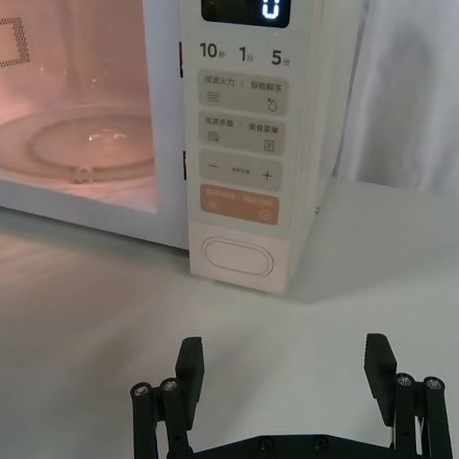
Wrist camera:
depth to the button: 317 mm
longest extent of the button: 57 mm
